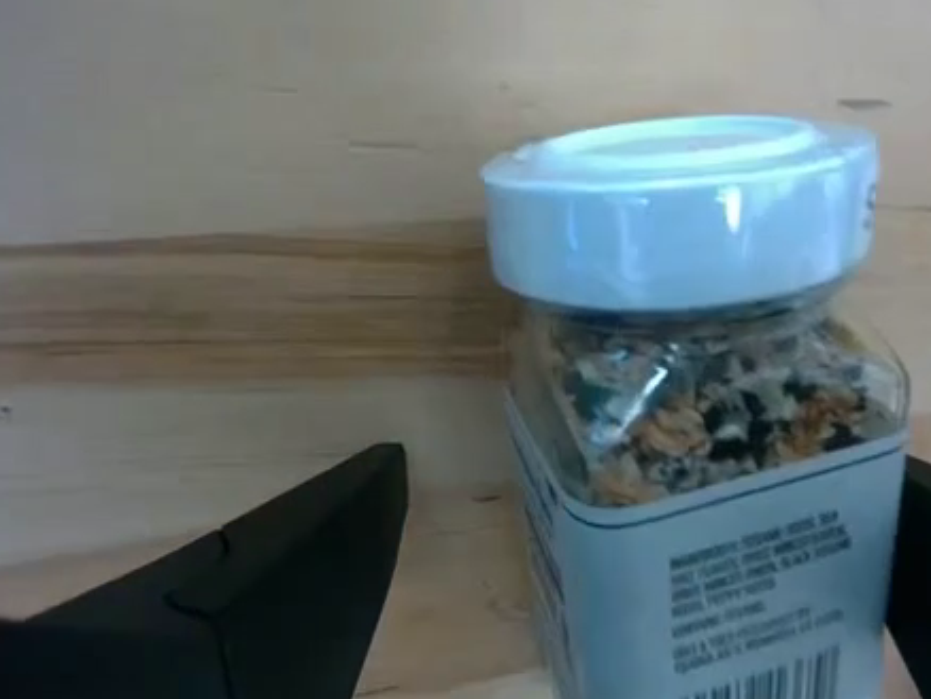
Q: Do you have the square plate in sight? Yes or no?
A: no
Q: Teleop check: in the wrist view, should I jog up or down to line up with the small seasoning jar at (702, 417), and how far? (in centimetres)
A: up by 2.4 cm
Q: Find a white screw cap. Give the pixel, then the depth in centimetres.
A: (681, 205), 6.2 cm
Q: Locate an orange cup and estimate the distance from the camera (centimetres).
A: I can't answer that: there isn't an orange cup in the photo.
